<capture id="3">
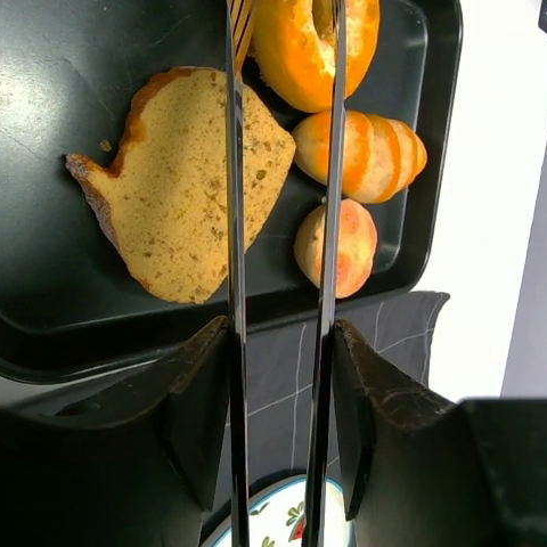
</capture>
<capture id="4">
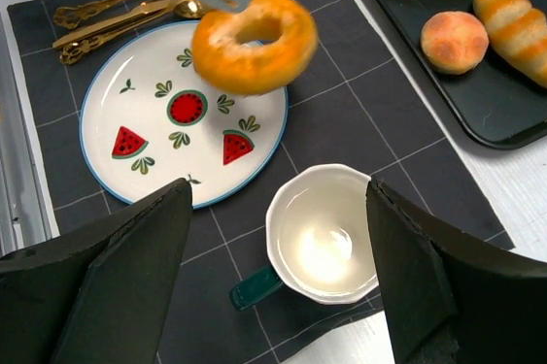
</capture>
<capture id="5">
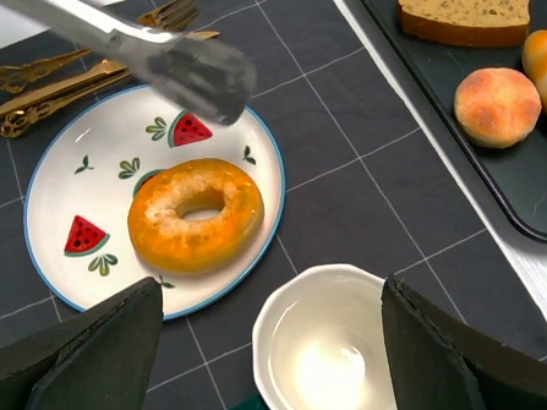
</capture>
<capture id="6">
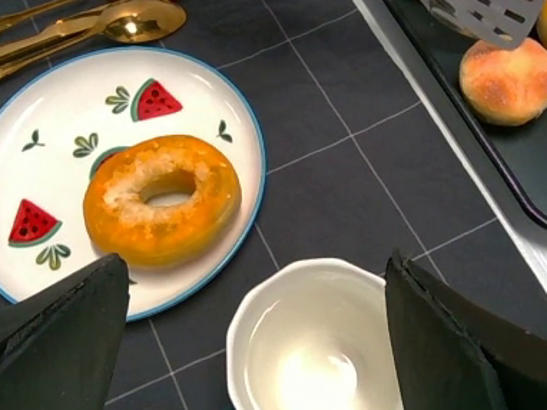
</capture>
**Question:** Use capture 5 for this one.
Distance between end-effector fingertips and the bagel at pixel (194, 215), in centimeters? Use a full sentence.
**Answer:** Measured from the fingertips, the bagel at pixel (194, 215) is 21.6 cm away.

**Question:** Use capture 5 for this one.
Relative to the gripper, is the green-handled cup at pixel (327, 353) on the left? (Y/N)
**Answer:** N

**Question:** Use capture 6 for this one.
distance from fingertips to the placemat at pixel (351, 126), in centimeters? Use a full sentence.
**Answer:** The placemat at pixel (351, 126) lies roughly 26.4 cm from the fingertips.

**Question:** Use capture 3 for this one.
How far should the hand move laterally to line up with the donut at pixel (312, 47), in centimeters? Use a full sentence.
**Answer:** Laterally, the donut at pixel (312, 47) lies away from the gripper tips by 1.2 cm right.

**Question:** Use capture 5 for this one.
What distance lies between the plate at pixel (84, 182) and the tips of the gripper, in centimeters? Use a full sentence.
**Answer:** The plate at pixel (84, 182) sits 30.0 cm from the gripper's fingertips.

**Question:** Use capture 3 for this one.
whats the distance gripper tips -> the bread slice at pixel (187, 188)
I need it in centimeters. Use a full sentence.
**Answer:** The Euclidean distance from the gripper fingertips to the bread slice at pixel (187, 188) is 9.7 cm.

